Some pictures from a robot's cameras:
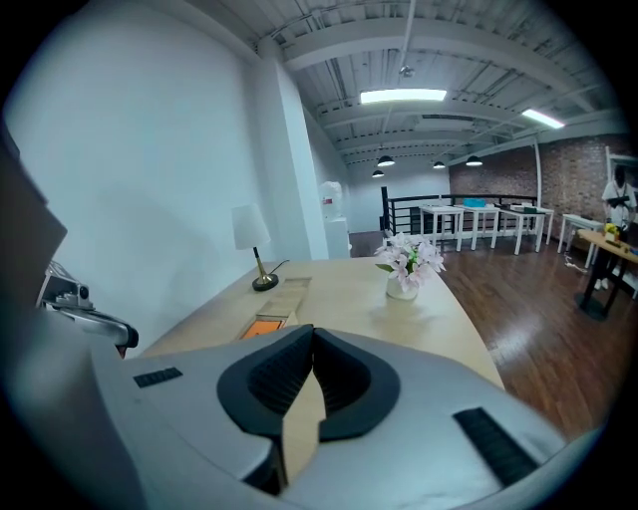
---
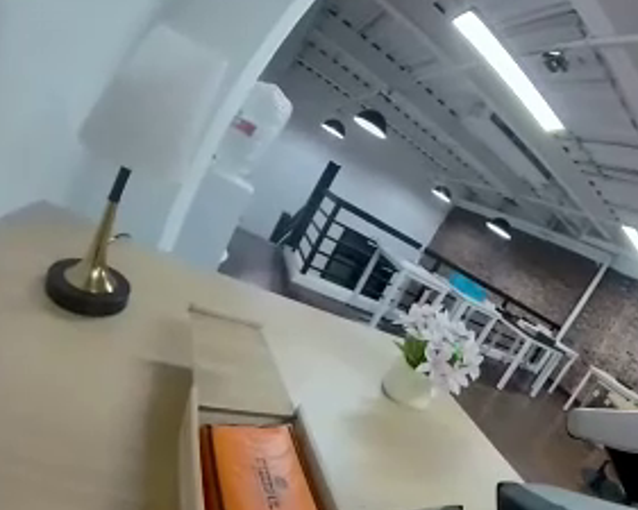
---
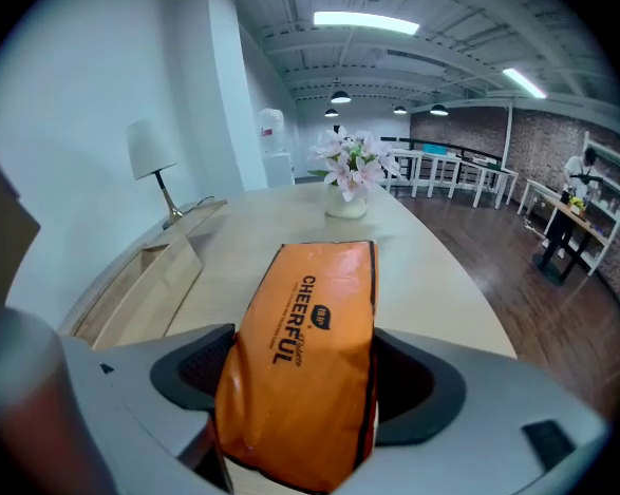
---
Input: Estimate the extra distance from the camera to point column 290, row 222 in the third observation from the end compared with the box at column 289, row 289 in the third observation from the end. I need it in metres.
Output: ~0.697 metres
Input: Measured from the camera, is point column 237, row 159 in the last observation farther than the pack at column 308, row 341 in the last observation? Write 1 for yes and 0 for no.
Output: 1
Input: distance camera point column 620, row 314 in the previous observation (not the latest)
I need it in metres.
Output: ~3.157 metres
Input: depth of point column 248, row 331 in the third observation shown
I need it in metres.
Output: ~0.098 metres
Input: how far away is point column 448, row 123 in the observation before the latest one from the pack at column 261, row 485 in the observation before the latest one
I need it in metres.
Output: ~5.105 metres
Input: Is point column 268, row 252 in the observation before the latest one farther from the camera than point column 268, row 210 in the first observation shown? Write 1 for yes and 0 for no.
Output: 1
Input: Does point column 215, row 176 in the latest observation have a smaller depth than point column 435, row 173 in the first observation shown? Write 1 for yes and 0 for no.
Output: 1
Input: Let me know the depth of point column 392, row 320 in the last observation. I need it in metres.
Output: ~0.162 metres
